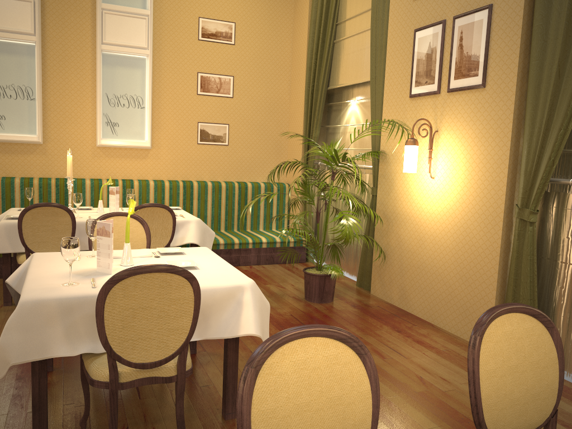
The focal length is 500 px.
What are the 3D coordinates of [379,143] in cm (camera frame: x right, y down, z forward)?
(97, -74, 515)

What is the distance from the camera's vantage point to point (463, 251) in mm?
4034

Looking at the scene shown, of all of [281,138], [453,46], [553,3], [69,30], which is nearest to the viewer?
[553,3]

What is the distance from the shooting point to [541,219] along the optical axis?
11.7 feet

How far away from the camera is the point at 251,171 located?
7050mm

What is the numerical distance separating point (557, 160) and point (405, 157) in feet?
3.91

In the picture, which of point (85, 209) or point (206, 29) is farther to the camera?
point (206, 29)

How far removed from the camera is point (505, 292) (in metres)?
3.78

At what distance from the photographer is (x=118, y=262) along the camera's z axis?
9.57 ft

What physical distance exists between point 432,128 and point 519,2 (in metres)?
1.14

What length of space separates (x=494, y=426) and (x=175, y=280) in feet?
4.31

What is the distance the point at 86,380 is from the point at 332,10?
521cm

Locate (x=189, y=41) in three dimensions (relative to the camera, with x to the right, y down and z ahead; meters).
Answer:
(-1.26, -2.26, 6.48)

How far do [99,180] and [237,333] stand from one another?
4.35 metres

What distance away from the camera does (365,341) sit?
390 centimetres

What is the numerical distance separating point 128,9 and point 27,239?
3.38 metres

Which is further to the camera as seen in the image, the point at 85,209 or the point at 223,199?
the point at 223,199

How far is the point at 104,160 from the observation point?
625 centimetres

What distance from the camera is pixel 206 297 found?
248 centimetres

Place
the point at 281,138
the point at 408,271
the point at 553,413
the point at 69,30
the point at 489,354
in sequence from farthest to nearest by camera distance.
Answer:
the point at 281,138 → the point at 69,30 → the point at 408,271 → the point at 553,413 → the point at 489,354

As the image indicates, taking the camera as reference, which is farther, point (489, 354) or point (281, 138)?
point (281, 138)

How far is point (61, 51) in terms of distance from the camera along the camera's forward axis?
590cm

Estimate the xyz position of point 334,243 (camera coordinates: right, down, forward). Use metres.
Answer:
(0.51, 0.31, 5.20)
